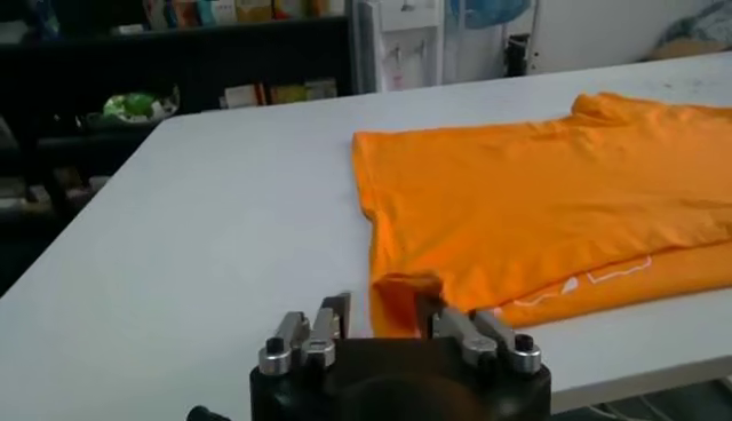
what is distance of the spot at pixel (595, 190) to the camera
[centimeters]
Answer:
~37.4 cm
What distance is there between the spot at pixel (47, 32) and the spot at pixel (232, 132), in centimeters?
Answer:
~144.5 cm
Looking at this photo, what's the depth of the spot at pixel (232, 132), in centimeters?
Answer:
~58.7 cm
